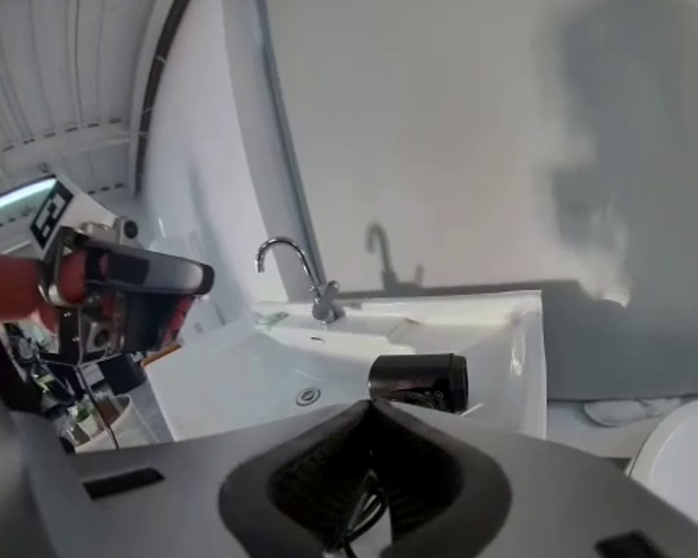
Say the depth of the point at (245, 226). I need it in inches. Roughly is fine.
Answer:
I'd say 35 inches.
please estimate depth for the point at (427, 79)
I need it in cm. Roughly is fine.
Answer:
45 centimetres or so.
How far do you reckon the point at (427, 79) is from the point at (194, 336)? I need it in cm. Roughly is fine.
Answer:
It's about 175 centimetres.
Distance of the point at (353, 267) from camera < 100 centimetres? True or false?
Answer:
true
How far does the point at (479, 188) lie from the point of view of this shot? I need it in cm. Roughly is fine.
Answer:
Depth: 47 centimetres.
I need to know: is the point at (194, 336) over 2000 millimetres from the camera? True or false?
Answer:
false
